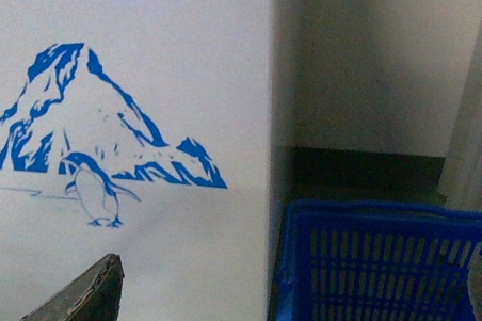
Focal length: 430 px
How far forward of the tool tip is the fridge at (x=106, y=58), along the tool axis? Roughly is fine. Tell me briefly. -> Looks like 229 millimeters.
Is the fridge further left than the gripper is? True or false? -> true
